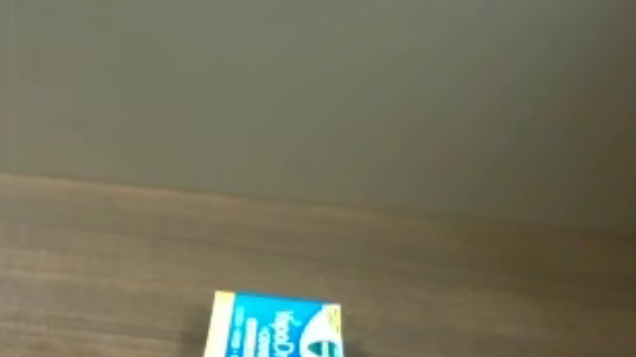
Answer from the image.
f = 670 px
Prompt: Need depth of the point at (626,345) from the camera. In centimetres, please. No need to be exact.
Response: about 49 centimetres

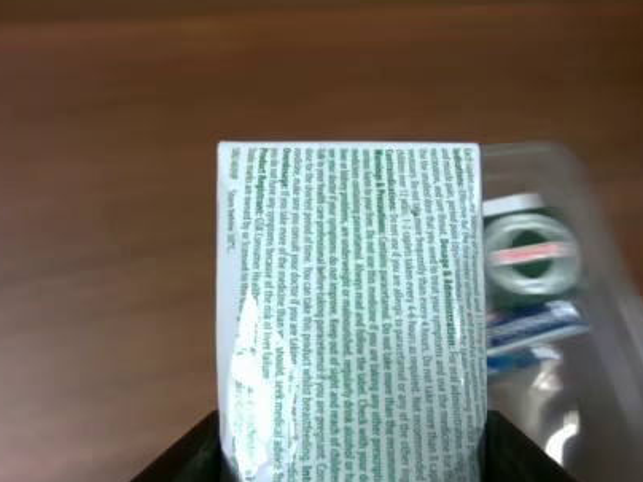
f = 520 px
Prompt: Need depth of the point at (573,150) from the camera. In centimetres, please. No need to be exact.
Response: about 48 centimetres

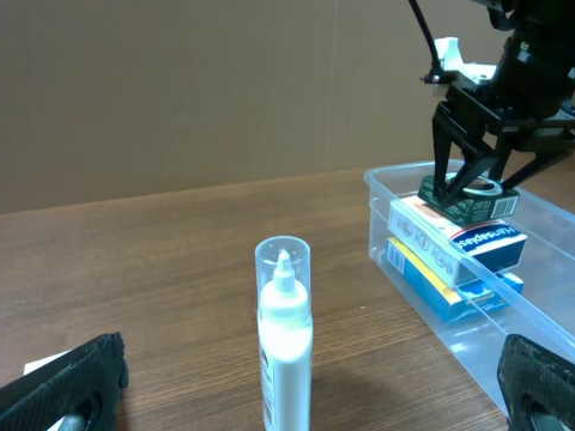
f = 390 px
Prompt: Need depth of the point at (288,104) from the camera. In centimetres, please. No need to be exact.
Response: about 60 centimetres

